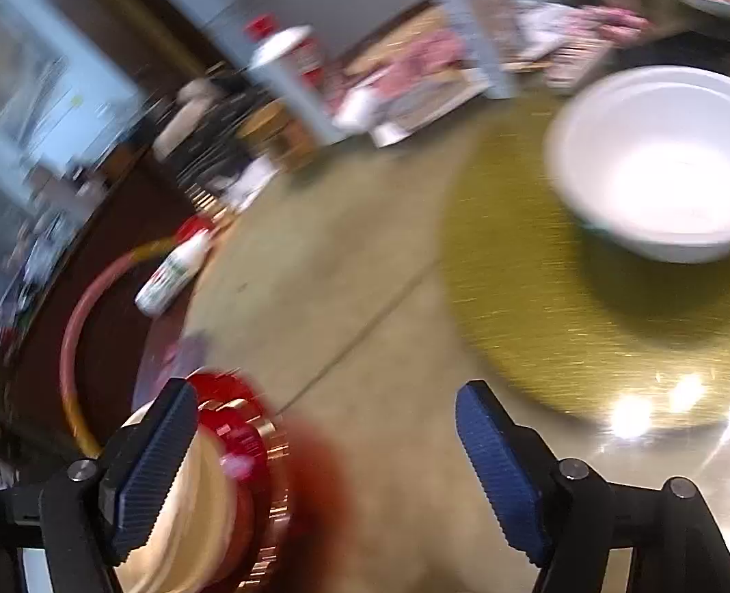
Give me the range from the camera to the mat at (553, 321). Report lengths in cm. 24
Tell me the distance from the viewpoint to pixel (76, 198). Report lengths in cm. 109
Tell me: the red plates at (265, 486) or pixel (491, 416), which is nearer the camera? pixel (491, 416)
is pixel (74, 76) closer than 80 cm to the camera No
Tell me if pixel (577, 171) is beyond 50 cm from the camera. No
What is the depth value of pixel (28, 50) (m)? 1.03
